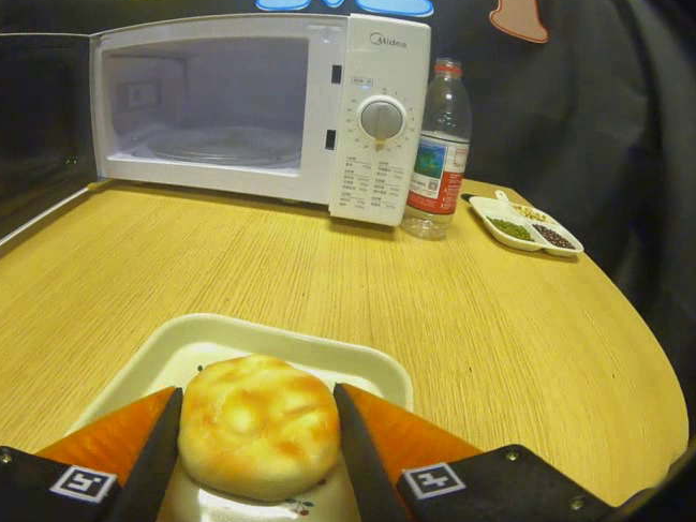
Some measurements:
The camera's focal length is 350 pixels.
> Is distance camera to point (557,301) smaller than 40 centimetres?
yes
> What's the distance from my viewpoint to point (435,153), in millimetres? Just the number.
337
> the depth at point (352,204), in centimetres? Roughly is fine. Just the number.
35
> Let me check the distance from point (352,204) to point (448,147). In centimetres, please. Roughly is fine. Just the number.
12
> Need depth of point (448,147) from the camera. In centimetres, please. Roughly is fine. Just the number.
33
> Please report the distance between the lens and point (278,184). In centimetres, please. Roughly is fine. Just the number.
38
